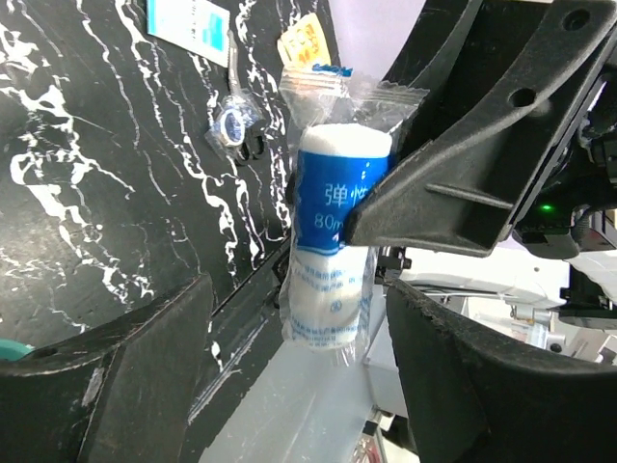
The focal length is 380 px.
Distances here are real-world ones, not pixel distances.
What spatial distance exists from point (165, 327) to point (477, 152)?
126mm

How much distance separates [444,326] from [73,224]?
28.2cm

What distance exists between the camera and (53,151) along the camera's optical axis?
26.7cm

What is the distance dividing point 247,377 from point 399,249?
24.7 cm

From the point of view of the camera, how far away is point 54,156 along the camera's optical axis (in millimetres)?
268

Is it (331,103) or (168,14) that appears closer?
(331,103)

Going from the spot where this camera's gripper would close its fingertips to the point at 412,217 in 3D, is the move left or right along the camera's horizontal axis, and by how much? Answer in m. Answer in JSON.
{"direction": "right", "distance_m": 0.042}

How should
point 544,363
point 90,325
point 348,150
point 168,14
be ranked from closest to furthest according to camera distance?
1. point 544,363
2. point 348,150
3. point 90,325
4. point 168,14

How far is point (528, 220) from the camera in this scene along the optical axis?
25.6cm

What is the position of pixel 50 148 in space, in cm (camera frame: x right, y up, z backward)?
(-17.9, 6.1, -26.6)

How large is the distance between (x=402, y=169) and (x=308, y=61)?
0.470 metres

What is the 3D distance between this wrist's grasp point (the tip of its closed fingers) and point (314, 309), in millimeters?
19

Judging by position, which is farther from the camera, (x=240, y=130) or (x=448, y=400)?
(x=240, y=130)

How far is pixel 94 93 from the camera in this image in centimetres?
29.1

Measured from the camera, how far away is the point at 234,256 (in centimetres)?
43.5

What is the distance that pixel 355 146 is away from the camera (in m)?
0.111

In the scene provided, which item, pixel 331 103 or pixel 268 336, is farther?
pixel 268 336

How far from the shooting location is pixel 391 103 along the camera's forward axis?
121 millimetres

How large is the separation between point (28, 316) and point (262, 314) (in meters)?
0.270

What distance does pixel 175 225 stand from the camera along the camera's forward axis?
36.2 centimetres

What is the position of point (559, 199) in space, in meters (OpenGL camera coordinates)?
(0.169, 0.023, -0.244)

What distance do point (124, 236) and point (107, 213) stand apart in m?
0.025

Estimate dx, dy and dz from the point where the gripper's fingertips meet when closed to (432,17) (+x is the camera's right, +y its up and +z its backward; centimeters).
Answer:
(5.9, 11.3, -1.3)

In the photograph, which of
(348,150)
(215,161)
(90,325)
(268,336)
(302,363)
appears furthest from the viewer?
(302,363)

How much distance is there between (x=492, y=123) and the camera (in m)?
0.129

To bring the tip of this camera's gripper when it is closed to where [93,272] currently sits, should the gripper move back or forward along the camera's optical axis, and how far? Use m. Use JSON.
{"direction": "forward", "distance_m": 0.147}

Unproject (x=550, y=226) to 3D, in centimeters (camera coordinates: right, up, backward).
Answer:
(16.6, 0.5, -24.9)
